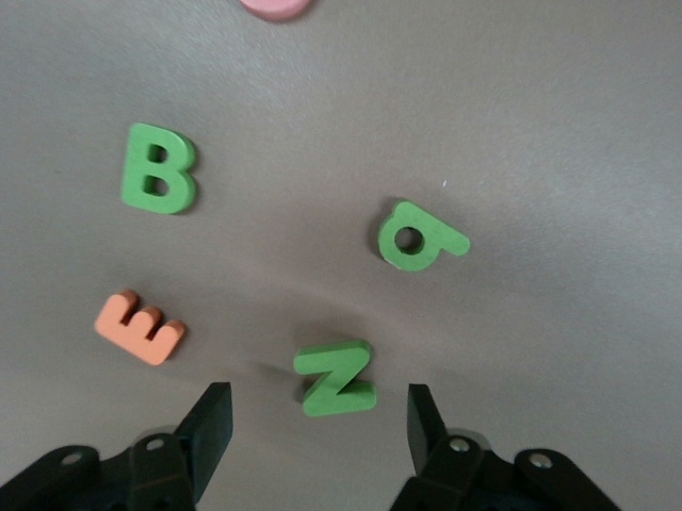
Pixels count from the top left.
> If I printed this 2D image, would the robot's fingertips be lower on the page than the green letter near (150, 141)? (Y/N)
Y
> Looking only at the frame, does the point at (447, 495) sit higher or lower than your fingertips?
lower
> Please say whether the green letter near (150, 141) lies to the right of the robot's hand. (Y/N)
N
